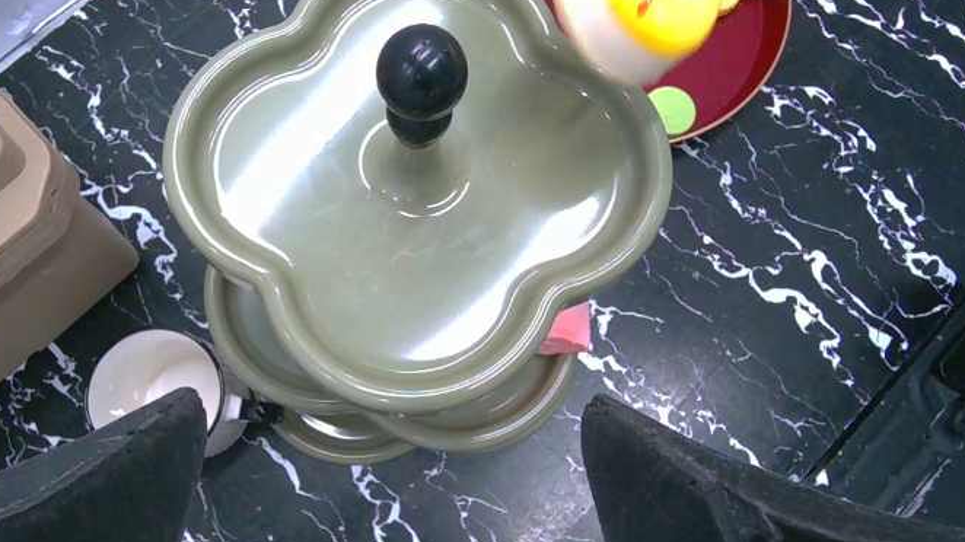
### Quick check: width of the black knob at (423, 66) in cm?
It measures about 2.8 centimetres.

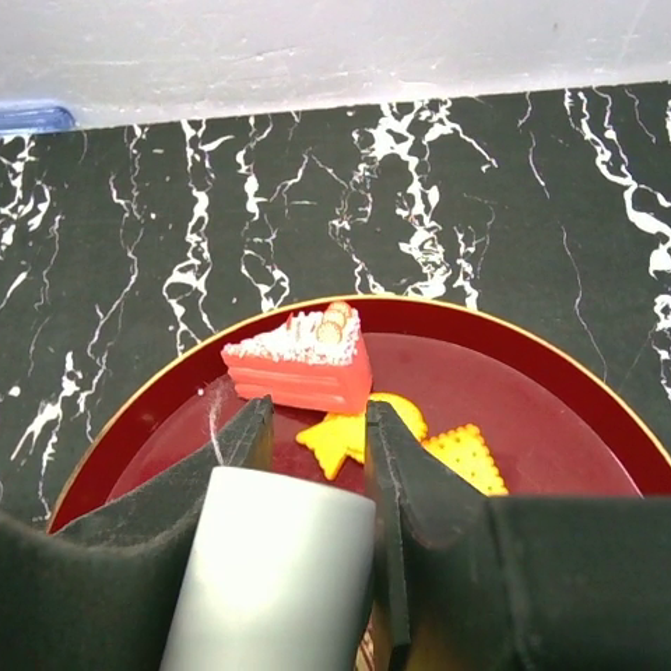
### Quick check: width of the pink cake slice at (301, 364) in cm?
It measures about 4.4 centimetres.

